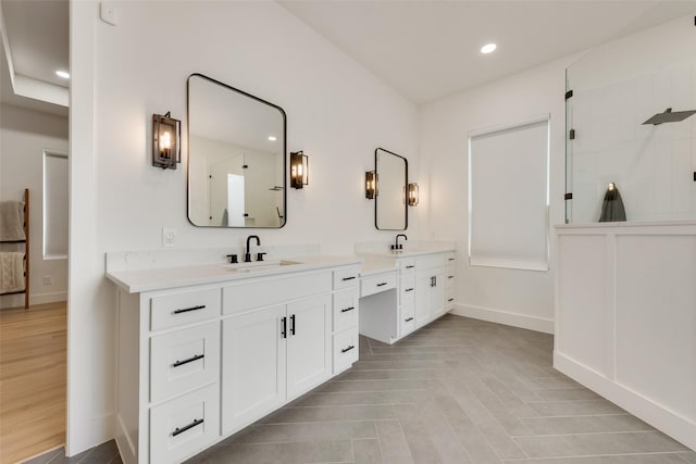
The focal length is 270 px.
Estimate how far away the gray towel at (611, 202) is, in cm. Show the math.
Endpoints: (612, 182), (612, 222)
True size ≈ 35.5 cm
Apparent size = 222 - 182 = 40 px
Depth = focal length × true size / apparent size = 270 × 35.5 / 40 = 239.6 cm
